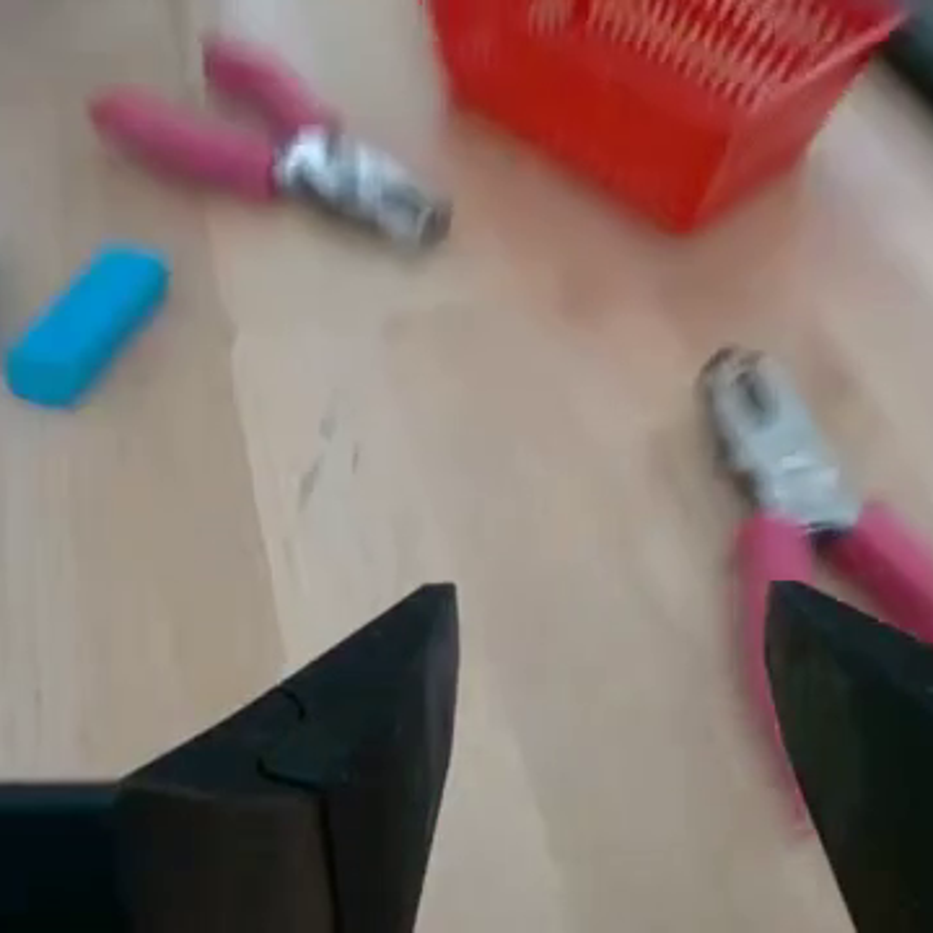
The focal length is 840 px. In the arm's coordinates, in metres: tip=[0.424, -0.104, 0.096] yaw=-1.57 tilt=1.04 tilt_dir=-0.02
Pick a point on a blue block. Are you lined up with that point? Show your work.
Blue block: pixel (97, 314)
Going straight down, the gripper lands at: (557, 831)
Offset right in the picture: about -0.137 m
Offset up in the picture: about 0.137 m
Picture right, in the arm's axes = (cos(yaw), sin(yaw)) = (cos(-1.57), sin(-1.57)) = (0.001, -1.000)
Picture up, in the arm's axes = (-sin(yaw), cos(yaw)) = (1.000, 0.001)
Move = offset right * picture right + offset up * picture up = -0.137 * (0.001, -1.000) + 0.137 * (1.000, 0.001) = (0.137, 0.137) m
Target = tip + move = (0.424, -0.104) + (0.137, 0.137) = (0.561, 0.033) m
Distance to move = sqrt(0.137^2 + 0.137^2) = 0.194 m
Lined up (within 0.02 m)? 0.194 >= 0.02, so no
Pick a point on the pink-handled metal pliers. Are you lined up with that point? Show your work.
Pink-handled metal pliers: pixel (299, 159)
Going straight down, the gripper lands at: (557, 831)
Offset right in the picture: about -0.089 m
Offset up in the picture: about 0.211 m
Picture right, in the arm's axes = (cos(yaw), sin(yaw)) = (cos(-1.57), sin(-1.57)) = (0.001, -1.000)
Picture up, in the arm's axes = (-sin(yaw), cos(yaw)) = (1.000, 0.001)
Move = offset right * picture right + offset up * picture up = -0.089 * (0.001, -1.000) + 0.211 * (1.000, 0.001) = (0.211, 0.089) m
Target = tip + move = (0.424, -0.104) + (0.211, 0.089) = (0.635, -0.015) m
Distance to move = sqrt(0.211^2 + 0.089^2) = 0.229 m
Lined up (within 0.02 m)? 0.229 >= 0.02, so no
